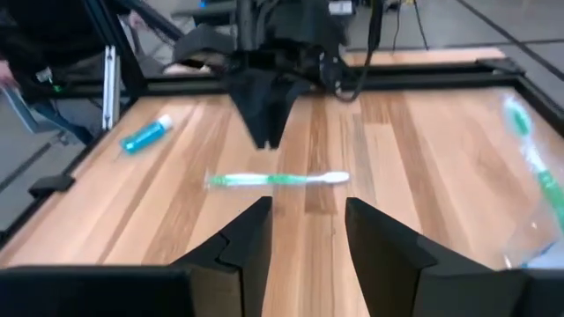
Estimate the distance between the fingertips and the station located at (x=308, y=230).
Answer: The fingertips are 230 mm from the station located at (x=308, y=230).
